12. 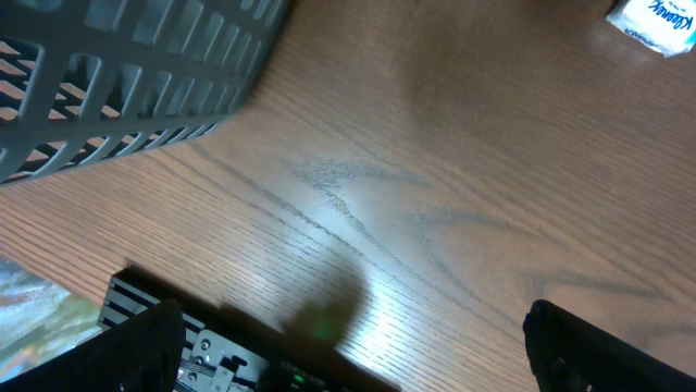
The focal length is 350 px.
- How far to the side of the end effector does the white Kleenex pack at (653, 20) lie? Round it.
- right: 20 cm
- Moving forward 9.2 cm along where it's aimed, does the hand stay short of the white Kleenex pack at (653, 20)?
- yep
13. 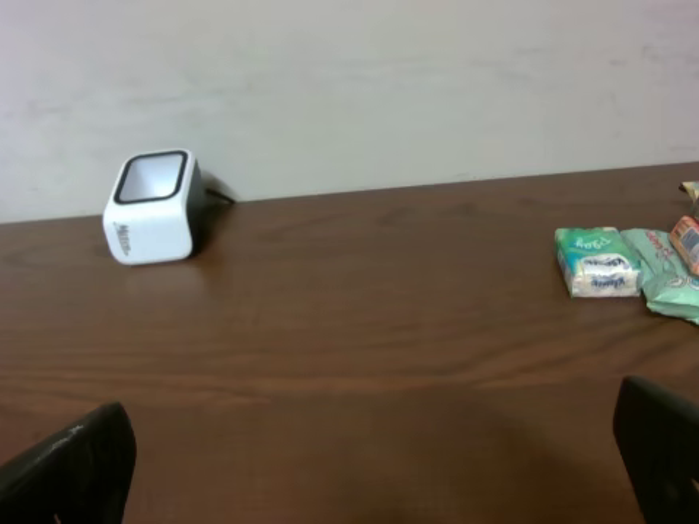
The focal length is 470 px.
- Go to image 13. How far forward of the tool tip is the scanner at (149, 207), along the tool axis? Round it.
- 36 cm
